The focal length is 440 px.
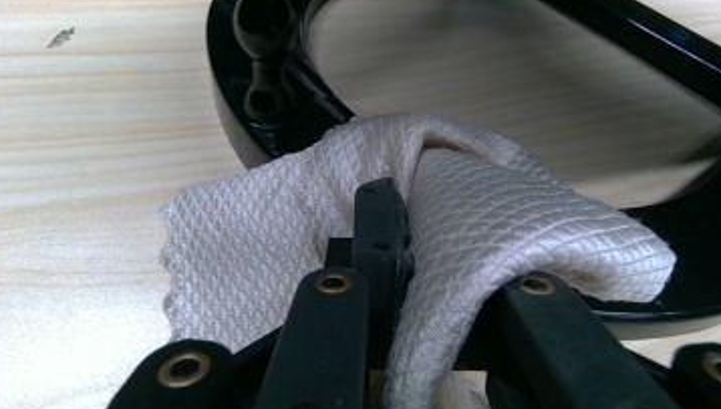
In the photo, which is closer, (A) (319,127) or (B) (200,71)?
(A) (319,127)

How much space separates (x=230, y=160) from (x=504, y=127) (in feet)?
0.357

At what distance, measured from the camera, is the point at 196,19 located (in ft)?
0.667

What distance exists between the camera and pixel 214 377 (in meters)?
0.058

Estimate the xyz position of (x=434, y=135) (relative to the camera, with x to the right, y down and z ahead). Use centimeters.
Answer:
(2.0, -1.9, 12.0)

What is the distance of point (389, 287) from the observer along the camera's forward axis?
8.1cm

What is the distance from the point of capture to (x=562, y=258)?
8.1 cm

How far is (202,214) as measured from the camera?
0.386ft

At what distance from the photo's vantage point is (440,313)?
76 millimetres

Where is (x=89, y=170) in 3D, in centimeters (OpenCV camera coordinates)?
(-8.9, -1.1, 14.4)

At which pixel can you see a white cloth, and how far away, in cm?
(506, 226), 8.1 cm

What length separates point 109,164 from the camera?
14.6cm

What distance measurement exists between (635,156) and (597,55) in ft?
0.239

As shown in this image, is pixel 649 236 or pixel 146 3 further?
pixel 146 3

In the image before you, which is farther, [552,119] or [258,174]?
[552,119]

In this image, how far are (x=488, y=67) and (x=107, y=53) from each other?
167mm

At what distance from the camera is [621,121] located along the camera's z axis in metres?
0.189

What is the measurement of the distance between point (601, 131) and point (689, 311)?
9.9 centimetres
